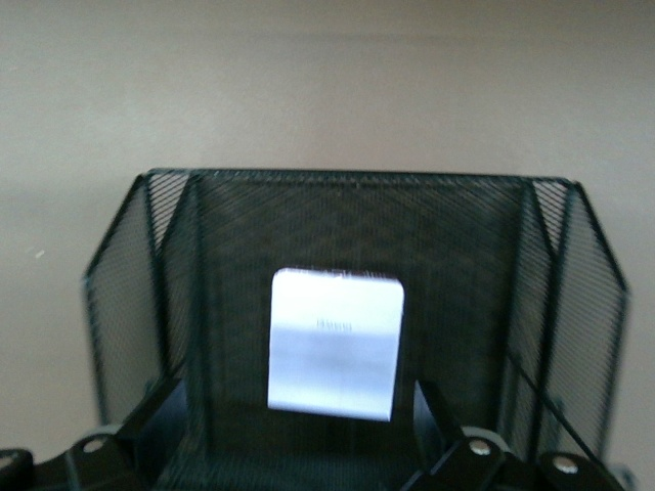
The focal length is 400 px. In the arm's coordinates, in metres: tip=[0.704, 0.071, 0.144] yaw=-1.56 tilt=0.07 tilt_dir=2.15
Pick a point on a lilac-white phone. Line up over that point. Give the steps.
Lilac-white phone: at (335, 343)
Where the gripper would land: (316, 333)
Offset right in the picture ~ 0.010 m
Offset up in the picture ~ -0.006 m
Picture right, in the arm's axes = (cos(yaw), sin(yaw)) = (cos(-1.56), sin(-1.56)) = (0.011, -1.000)
Picture up, in the arm's axes = (-sin(yaw), cos(yaw)) = (1.000, 0.011)
Move = offset right * picture right + offset up * picture up = 0.010 * (0.011, -1.000) + (-0.006) * (1.000, 0.011) = (-0.006, -0.010) m
Target = tip + move = (0.704, 0.071) + (-0.006, -0.010) = (0.698, 0.061) m
Length of the move = sqrt((-0.006)**2 + (-0.010)**2) = 0.012 m
Lined up before moving (within 0.02 m)? 0.012 < 0.02, so yes
